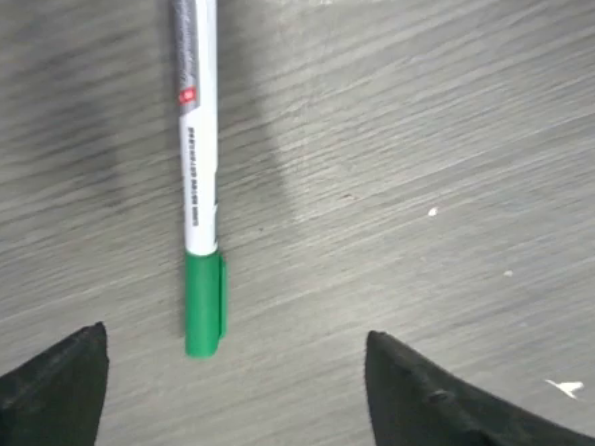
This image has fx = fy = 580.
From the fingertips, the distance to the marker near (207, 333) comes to 50 millimetres.
